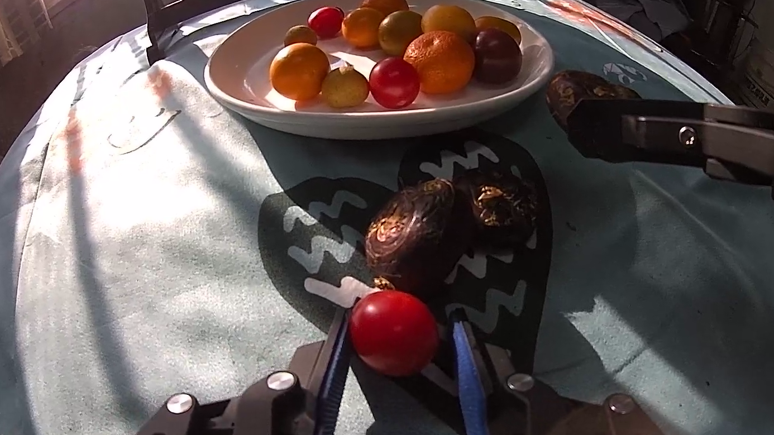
Q1. How far off is the light blue cloth from whoever took this picture in m?
A1. About 0.144 metres from the camera.

Q2. Let's figure out how wide the red tomato at x=394, y=335 is. [m]
A2. Approximately 0.028 metres.

Q3. How far into the scene is the white plate, counting from the camera in m?
A3. I'd say 0.216 metres.

